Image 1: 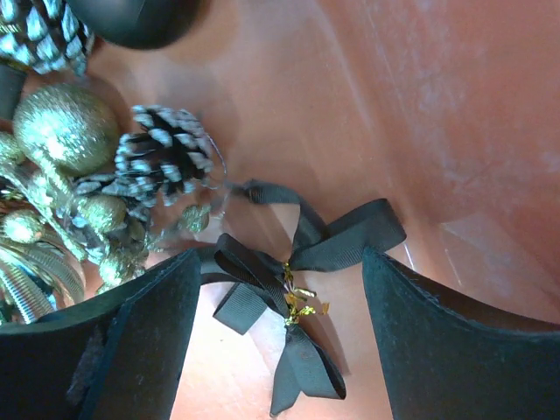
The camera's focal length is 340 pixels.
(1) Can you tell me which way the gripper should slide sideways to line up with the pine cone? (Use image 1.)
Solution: Left
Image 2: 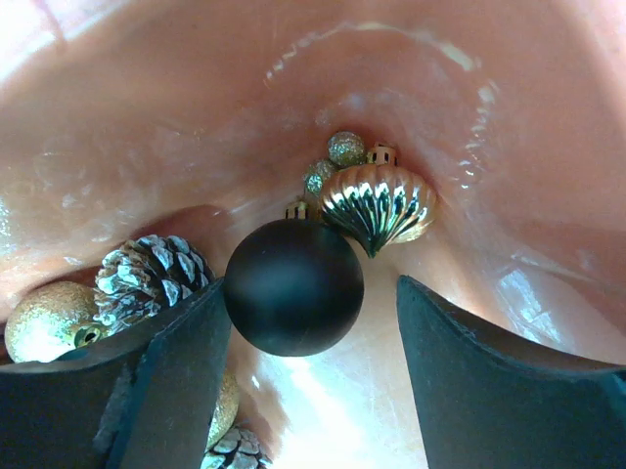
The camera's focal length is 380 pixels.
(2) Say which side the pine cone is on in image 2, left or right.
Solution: Left
